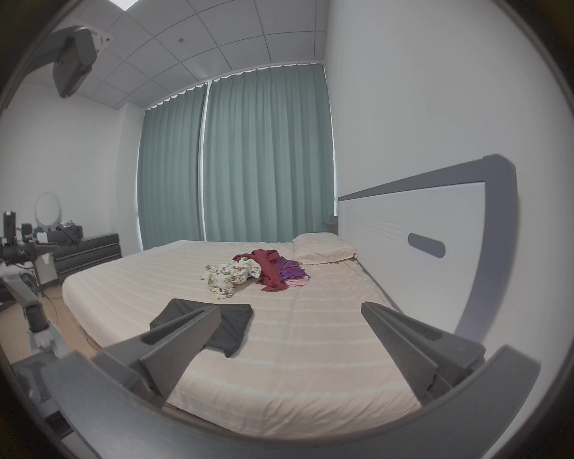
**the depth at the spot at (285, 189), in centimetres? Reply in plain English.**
The range from the camera to the spot at (285, 189) is 187.0 cm.

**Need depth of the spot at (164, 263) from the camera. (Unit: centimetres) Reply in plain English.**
The camera sees the spot at (164, 263) at a depth of 97.4 cm.

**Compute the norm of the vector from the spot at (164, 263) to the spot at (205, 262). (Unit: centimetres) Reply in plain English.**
The actual distance between the spot at (164, 263) and the spot at (205, 262) is close to 34.1 cm.

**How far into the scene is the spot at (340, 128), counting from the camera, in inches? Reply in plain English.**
The z-distance from the camera to the spot at (340, 128) is 49.5 in.

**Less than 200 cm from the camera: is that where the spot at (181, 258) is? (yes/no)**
Yes.

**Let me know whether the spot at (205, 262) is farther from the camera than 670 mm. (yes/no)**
Yes.

